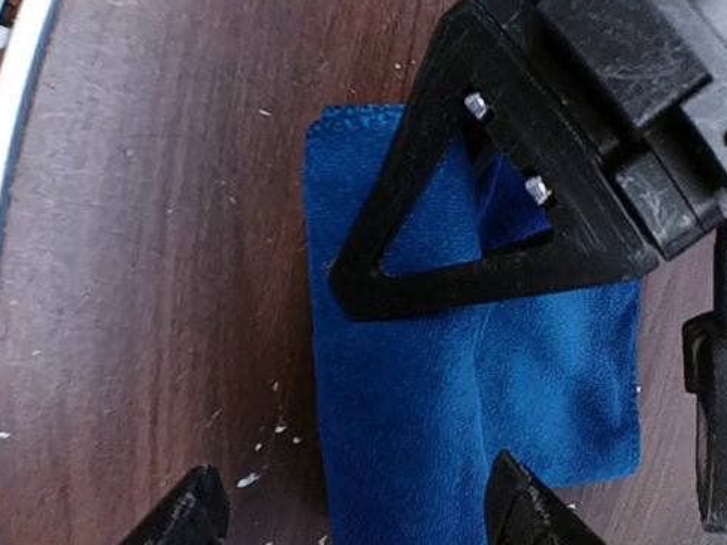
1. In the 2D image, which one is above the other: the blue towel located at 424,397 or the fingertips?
the blue towel located at 424,397
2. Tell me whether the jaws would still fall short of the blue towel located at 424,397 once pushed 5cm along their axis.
nope
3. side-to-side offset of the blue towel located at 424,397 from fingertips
right by 1.7cm
